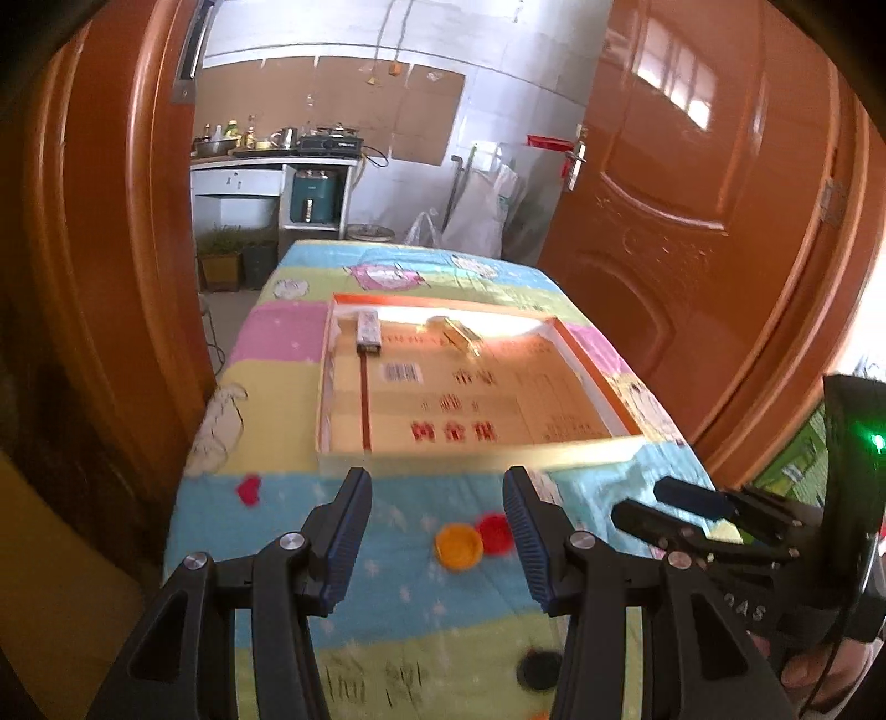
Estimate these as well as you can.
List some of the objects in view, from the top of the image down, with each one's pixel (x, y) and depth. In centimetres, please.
1. metal kettle: [284, 138]; 140.8 cm
2. black gas stove: [339, 141]; 120.6 cm
3. white plastic bag: [475, 224]; 142.7 cm
4. white plastic bag: [423, 232]; 129.7 cm
5. shallow cardboard box: [338, 447]; 25.2 cm
6. red bottle cap: [494, 530]; 22.1 cm
7. orange bottle cap: [459, 546]; 20.4 cm

